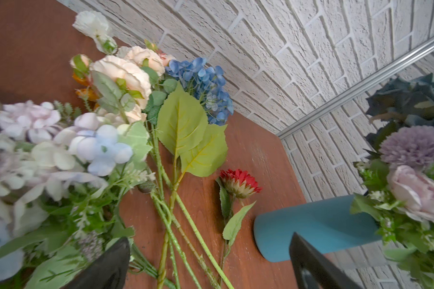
### Could you tell me how far to the left or right the vase at 316,225 is from the fingers? Give it in cm.
right by 19.8 cm

### How far is the vase at 316,225 in front of your fingers, counting only the gripper's forward direction? Give it in cm.
14.6 cm

